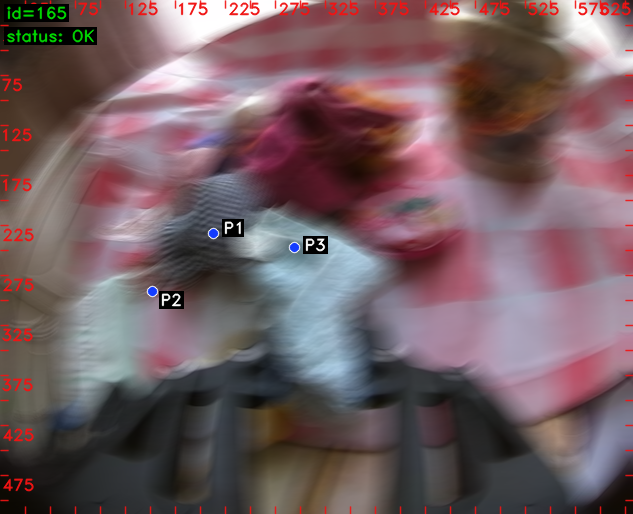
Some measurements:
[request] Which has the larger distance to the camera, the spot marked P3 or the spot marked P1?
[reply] the spot marked P1
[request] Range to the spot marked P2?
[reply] 20.6 centimeters
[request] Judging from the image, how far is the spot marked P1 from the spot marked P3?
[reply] 7.9 centimeters
